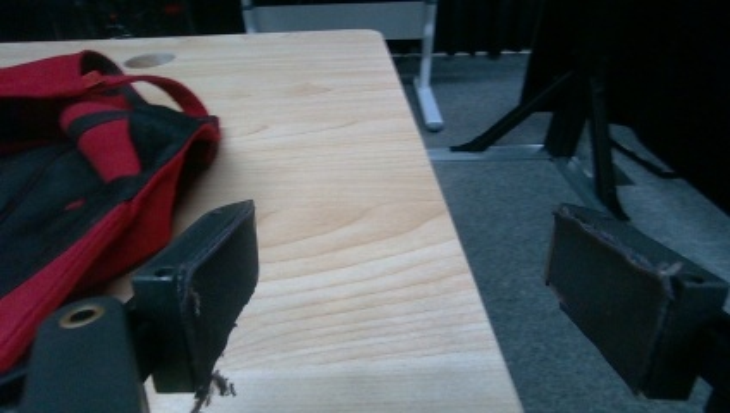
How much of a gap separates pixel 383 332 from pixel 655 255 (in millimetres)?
98

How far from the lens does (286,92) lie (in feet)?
1.050

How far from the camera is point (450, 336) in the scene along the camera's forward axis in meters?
0.142

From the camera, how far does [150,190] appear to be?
0.510ft

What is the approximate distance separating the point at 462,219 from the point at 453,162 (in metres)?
0.299

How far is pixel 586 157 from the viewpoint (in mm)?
1250

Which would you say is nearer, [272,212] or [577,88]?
[272,212]

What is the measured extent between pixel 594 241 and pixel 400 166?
15.9 cm

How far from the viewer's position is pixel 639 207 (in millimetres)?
1067

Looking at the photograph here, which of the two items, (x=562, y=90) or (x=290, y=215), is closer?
(x=290, y=215)

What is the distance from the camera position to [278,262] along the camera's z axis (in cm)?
17.2

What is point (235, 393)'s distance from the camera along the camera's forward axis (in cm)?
12.6

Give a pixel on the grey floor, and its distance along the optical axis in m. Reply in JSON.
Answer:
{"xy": [501, 253], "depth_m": 0.981}

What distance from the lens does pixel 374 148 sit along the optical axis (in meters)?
0.246

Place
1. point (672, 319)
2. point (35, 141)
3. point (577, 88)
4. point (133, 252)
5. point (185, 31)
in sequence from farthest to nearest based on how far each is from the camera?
1. point (185, 31)
2. point (577, 88)
3. point (35, 141)
4. point (133, 252)
5. point (672, 319)

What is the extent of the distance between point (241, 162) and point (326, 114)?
0.081m

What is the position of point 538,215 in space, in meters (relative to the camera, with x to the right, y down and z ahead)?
(0.511, 0.025, 1.090)

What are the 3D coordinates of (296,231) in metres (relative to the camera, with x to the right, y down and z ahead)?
(-0.033, 0.012, 0.187)
